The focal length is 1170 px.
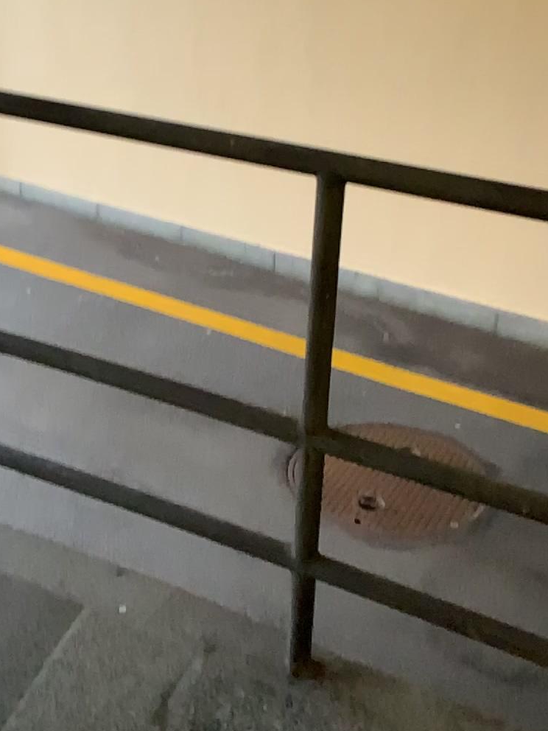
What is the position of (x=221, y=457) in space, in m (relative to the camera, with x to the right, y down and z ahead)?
(-0.20, 0.35, 4.46)

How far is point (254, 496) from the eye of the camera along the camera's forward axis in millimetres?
4237

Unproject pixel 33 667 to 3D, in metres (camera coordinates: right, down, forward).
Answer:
(-0.42, 0.53, 2.05)

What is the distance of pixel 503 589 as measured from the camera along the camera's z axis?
375cm

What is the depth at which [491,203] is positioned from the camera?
1.57 meters

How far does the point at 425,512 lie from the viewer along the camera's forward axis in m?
4.21

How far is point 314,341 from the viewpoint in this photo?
5.76 feet

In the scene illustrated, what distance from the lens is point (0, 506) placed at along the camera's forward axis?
377 centimetres

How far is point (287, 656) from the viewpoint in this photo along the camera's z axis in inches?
83.3

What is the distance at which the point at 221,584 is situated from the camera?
11.4 ft

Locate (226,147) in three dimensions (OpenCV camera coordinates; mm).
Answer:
(-73, -336, 1793)

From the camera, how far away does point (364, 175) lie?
5.24 ft
